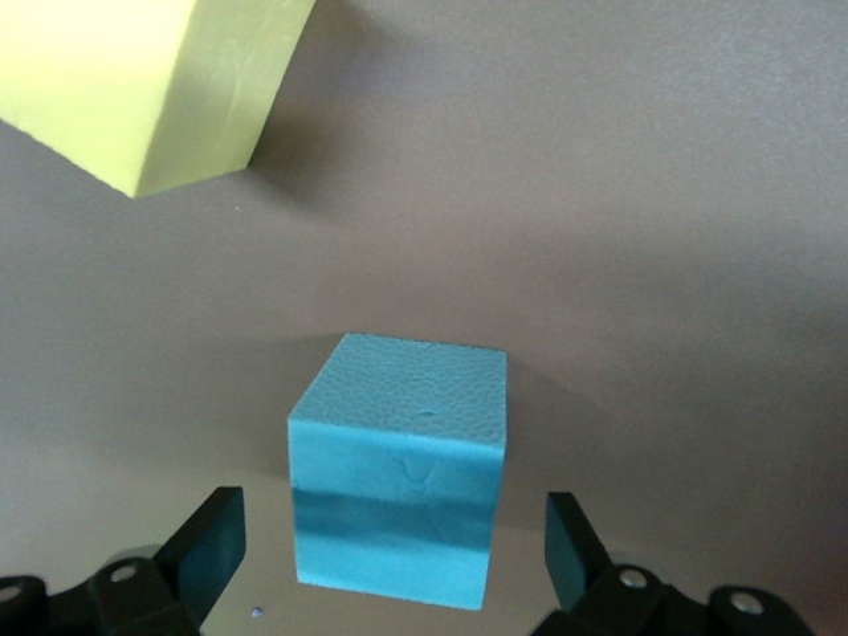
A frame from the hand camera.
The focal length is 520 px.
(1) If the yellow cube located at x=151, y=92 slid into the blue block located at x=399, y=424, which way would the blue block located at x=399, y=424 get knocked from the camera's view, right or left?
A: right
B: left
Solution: A: right
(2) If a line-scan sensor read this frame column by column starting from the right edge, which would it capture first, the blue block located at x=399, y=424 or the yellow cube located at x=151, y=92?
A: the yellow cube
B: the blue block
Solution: B: the blue block
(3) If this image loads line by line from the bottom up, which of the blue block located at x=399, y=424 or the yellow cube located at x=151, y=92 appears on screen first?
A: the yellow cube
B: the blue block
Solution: B: the blue block
